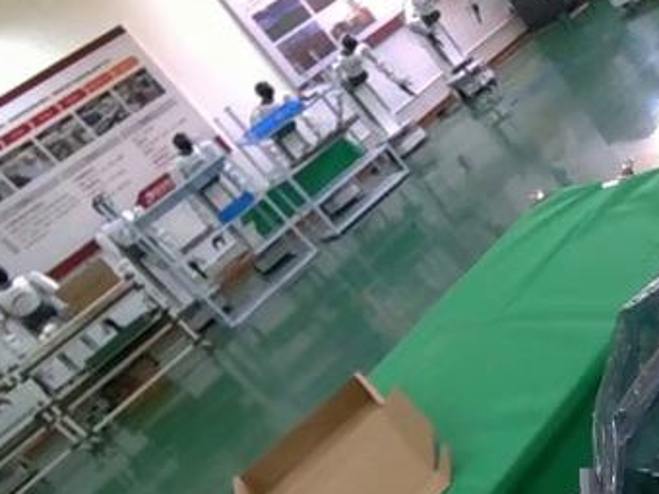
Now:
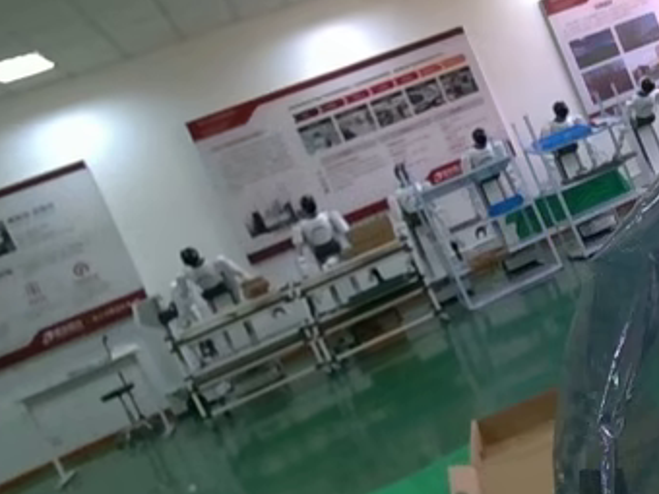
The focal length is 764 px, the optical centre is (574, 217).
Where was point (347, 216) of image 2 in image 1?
[52, 272]
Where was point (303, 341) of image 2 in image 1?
[45, 427]
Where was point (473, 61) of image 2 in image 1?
[148, 60]
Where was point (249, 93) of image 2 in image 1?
out of view
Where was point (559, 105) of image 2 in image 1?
[261, 86]
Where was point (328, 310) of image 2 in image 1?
[65, 383]
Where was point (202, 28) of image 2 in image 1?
out of view
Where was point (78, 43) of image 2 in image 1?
out of view
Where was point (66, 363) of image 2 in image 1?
out of view
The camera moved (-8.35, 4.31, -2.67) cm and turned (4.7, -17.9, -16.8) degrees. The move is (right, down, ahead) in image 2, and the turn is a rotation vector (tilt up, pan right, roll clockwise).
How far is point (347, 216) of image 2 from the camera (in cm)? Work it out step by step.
In image 1: (52, 272)
Lens distortion: too large to triangulate
Estimated depth ≈ 747.6 cm
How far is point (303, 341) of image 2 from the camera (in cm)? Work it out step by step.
In image 1: (45, 427)
Lens distortion: too large to triangulate
Estimated depth ≈ 651.9 cm
